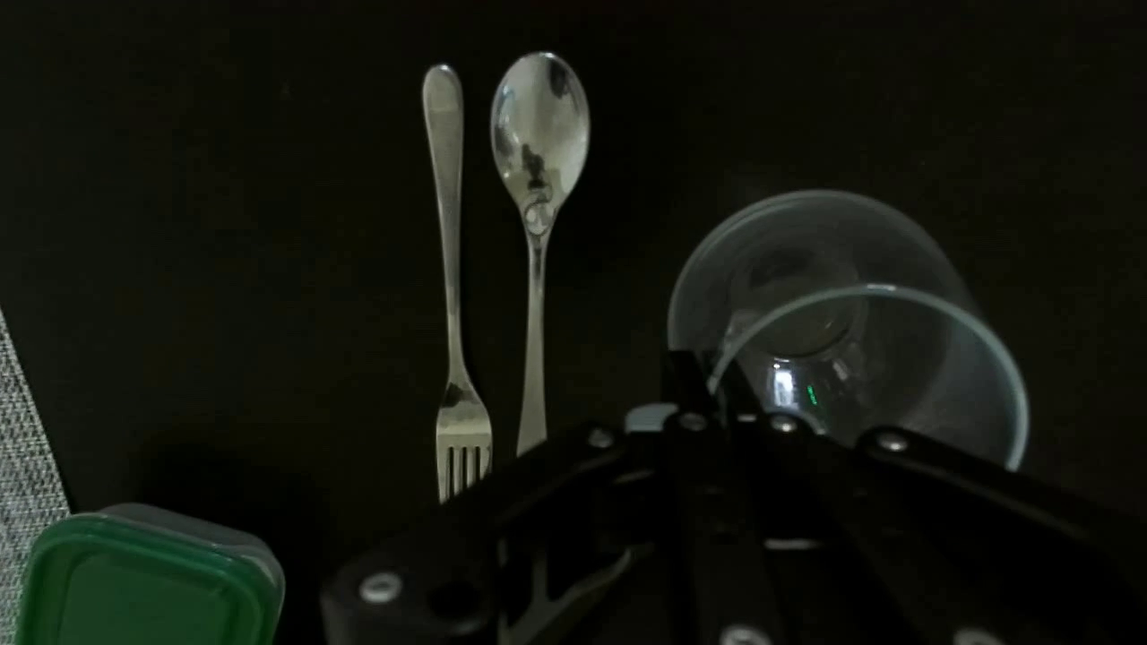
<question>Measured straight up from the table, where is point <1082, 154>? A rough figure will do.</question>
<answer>~0 inches.</answer>
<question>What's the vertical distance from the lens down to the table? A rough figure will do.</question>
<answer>~9 inches.</answer>
